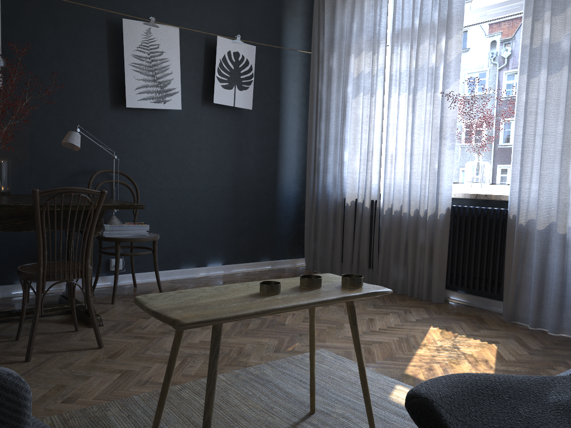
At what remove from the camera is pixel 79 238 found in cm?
376

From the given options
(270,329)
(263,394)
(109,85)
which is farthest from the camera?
(109,85)

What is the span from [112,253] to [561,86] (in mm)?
3092

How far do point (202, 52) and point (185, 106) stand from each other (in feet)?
1.64

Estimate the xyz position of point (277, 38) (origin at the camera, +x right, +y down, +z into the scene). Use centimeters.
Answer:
(-7, -176, 474)

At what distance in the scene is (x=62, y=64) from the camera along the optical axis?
11.7ft

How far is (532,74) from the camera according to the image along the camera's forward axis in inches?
122

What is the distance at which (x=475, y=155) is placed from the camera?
368 cm

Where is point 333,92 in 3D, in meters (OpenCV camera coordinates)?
(0.45, -1.20, 4.60)

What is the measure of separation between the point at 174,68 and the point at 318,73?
4.61 feet

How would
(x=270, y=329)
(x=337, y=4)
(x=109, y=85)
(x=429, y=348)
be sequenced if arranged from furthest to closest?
(x=337, y=4)
(x=109, y=85)
(x=270, y=329)
(x=429, y=348)

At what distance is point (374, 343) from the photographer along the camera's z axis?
274cm

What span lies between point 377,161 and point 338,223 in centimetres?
69

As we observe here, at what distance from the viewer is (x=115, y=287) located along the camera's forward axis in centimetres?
338

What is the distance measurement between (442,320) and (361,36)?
252cm

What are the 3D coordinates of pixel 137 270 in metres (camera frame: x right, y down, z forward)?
(-1.22, 0.40, 4.07)

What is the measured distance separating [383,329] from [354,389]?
0.96 m

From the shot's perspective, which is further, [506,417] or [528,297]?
[528,297]

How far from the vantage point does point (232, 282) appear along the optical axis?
4.20 m

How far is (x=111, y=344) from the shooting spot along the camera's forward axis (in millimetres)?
2569

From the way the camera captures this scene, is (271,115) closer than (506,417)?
No

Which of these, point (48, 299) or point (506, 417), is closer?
point (506, 417)

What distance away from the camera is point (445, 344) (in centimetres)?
277
